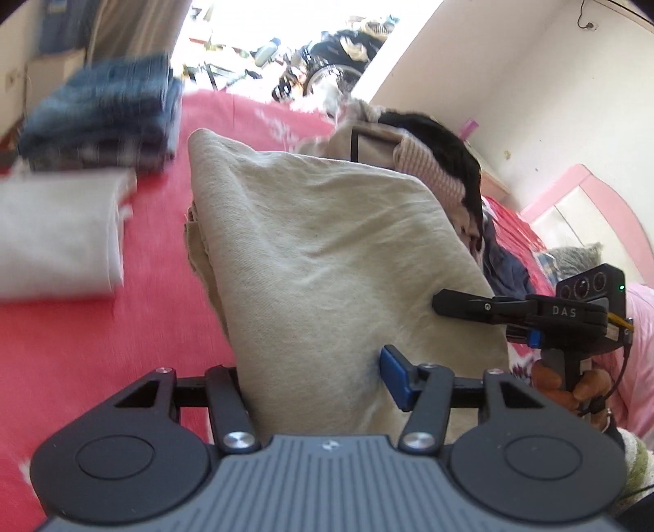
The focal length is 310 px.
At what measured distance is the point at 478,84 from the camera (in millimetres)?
1575

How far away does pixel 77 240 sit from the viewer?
0.770 feet

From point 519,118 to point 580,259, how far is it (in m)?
1.084

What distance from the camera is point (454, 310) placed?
0.182 metres

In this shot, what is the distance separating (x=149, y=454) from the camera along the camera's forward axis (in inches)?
1.98

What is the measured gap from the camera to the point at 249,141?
22.18 inches

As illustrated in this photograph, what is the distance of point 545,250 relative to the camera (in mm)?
1208

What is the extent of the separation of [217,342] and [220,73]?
160.6 cm

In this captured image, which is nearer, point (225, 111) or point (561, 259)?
point (225, 111)

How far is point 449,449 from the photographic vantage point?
0.193 feet

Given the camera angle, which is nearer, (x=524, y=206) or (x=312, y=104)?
(x=524, y=206)

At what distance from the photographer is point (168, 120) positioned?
0.383m

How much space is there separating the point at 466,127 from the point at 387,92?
0.532 meters

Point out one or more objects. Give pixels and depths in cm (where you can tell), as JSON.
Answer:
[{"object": "folded beige garment", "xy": [322, 262]}, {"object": "folded white cloth", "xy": [58, 233]}, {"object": "pink headboard", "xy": [572, 204], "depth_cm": 118.1}, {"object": "pink flowered blanket", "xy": [102, 340], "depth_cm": 23.3}]

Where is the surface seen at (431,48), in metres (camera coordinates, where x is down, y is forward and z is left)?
(-1.401, 1.365, -0.617)

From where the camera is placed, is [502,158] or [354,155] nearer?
[354,155]

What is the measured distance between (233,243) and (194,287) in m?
0.237

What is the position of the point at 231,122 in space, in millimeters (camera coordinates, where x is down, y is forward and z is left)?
(-346, 578, 213)
